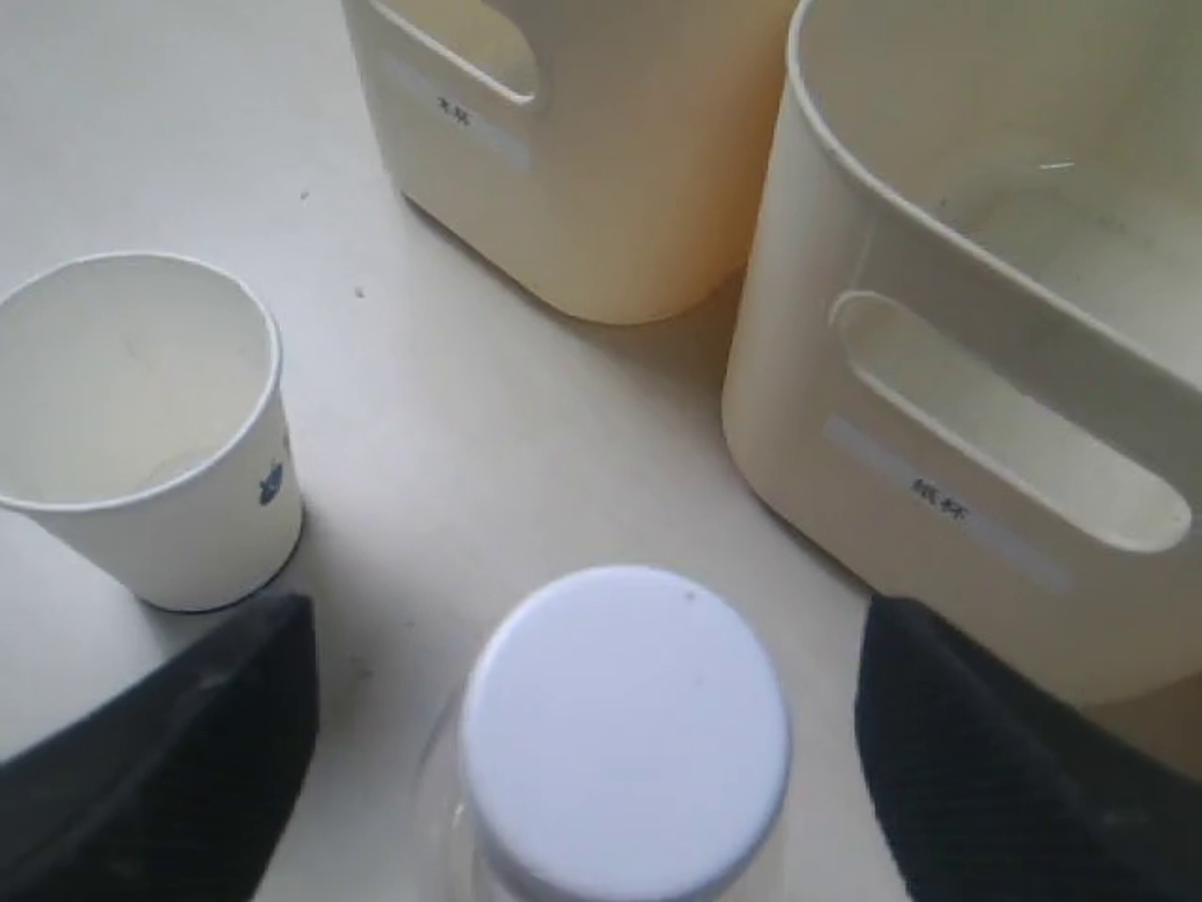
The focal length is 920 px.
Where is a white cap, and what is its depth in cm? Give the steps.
Location: (624, 735)
Edge pixels: (457, 733), (789, 733)
Size in pixels = 789 - 457 = 332 px
True size ~ 3.8 cm
Depth = focal length * true size / size in pixels = 920 * 3.8 / 332 = 10.5 cm
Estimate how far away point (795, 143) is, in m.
0.192
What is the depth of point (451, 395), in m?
0.317
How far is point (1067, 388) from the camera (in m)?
0.170
